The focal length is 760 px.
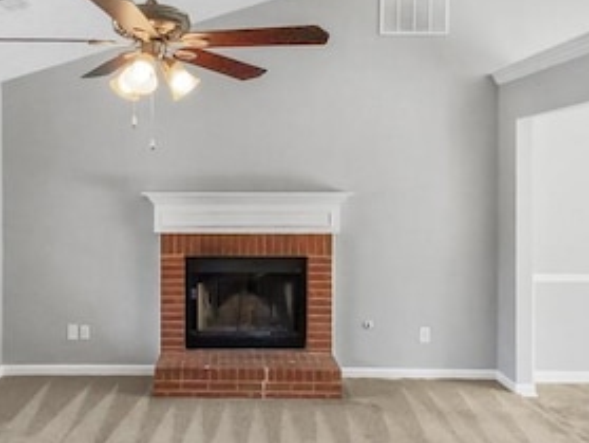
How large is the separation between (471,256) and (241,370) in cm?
211

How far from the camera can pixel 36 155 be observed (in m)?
5.96

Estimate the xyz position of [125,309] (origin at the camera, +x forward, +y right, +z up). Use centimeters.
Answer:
(601, -137, -71)

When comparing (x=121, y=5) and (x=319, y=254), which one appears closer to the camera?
(x=121, y=5)

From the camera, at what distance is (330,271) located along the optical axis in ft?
19.7

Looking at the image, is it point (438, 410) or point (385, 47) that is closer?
point (438, 410)

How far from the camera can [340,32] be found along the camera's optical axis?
20.4 ft

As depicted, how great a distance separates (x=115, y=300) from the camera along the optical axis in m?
6.00

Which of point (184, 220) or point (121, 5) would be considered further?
point (184, 220)

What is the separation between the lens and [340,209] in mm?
6126

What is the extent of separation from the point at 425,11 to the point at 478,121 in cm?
95

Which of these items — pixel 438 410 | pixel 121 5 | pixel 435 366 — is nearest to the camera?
pixel 121 5

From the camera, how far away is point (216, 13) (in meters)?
6.08

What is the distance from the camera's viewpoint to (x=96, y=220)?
6.00 metres

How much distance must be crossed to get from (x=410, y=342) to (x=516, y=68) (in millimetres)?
2208

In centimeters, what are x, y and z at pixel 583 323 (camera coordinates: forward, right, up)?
(623, 223, -82)

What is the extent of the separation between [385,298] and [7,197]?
3147mm

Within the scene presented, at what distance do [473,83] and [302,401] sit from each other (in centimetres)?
286

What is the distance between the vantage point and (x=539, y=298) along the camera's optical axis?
245 inches

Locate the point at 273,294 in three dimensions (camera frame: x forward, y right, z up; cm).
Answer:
(611, -18, -59)

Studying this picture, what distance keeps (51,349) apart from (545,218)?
4061mm

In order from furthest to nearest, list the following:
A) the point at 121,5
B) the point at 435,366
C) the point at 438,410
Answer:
the point at 435,366 > the point at 438,410 > the point at 121,5

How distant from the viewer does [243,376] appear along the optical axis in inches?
214
